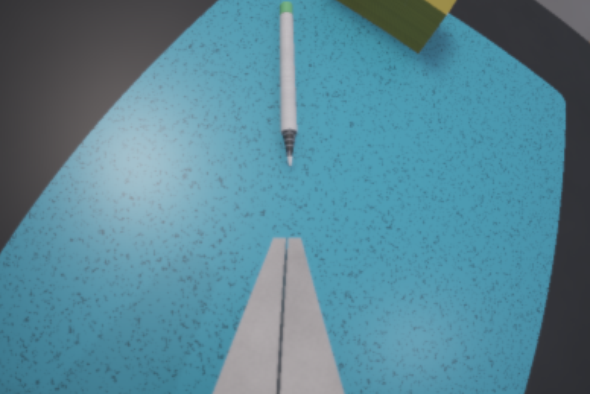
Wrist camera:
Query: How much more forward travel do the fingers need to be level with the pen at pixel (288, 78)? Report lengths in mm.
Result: 116 mm.
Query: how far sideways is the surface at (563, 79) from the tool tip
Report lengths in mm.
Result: 259 mm to the right.
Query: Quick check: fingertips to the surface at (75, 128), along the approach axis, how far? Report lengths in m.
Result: 0.066 m.
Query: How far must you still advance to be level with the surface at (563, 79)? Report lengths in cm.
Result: 22.7 cm.
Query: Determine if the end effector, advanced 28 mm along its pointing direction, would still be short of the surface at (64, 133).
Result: Yes.
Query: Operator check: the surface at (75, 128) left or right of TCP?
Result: Left.
